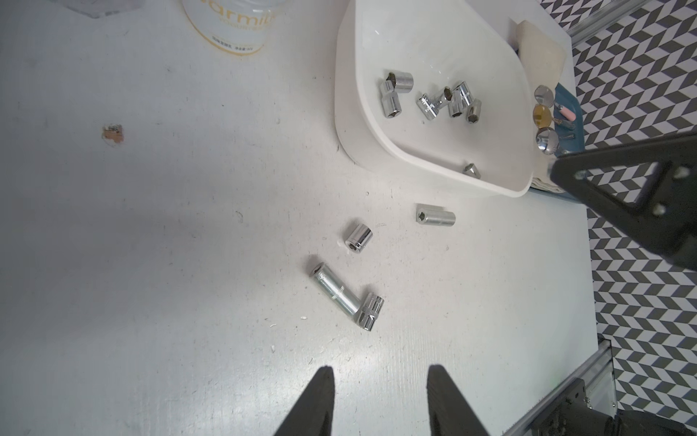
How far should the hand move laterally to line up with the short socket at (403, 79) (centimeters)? Looks like 4.3 centimeters right.
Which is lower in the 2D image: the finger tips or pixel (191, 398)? Pixel (191, 398) is lower in the 2D image.
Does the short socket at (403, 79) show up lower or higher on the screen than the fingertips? In the image, the short socket at (403, 79) appears higher than the fingertips.
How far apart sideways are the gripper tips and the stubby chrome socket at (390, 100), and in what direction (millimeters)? 29 millimeters right or so.
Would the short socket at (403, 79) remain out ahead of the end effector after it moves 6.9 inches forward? Yep.
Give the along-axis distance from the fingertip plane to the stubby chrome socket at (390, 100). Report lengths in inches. Close to 9.0 inches.
